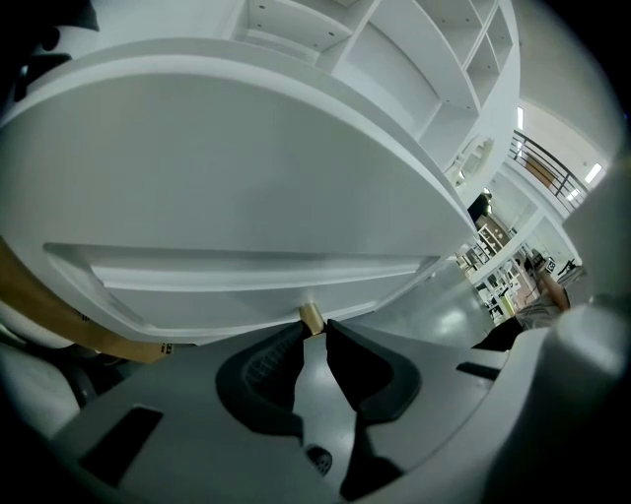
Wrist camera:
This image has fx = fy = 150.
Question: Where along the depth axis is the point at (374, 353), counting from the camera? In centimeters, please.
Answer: 5.9

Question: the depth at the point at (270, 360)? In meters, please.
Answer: 0.061

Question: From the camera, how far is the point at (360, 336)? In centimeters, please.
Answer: 7.6

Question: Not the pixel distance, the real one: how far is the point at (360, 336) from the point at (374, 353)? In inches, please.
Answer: 0.7

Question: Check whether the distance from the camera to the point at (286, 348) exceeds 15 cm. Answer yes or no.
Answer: no

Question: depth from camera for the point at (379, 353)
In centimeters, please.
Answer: 5.8

